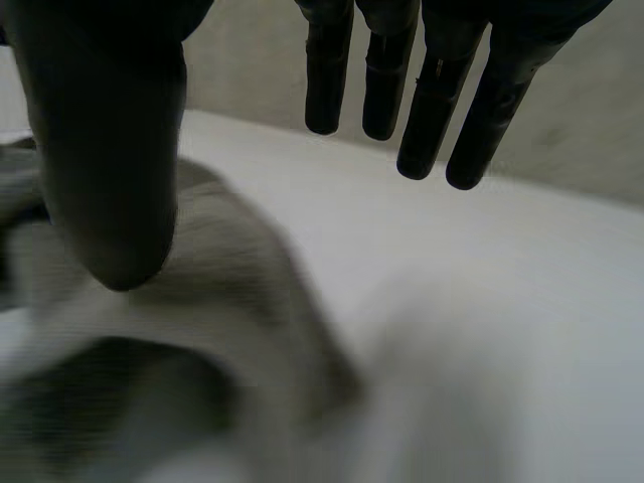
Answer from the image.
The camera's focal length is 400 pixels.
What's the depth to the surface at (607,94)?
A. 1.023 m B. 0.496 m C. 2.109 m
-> B
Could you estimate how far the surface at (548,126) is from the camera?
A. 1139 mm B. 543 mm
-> B
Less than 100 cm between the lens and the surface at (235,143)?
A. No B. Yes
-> B
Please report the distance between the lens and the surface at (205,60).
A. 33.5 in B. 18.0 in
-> A
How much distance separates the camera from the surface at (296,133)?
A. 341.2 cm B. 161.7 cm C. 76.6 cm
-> C
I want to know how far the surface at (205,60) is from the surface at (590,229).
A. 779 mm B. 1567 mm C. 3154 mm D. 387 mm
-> A
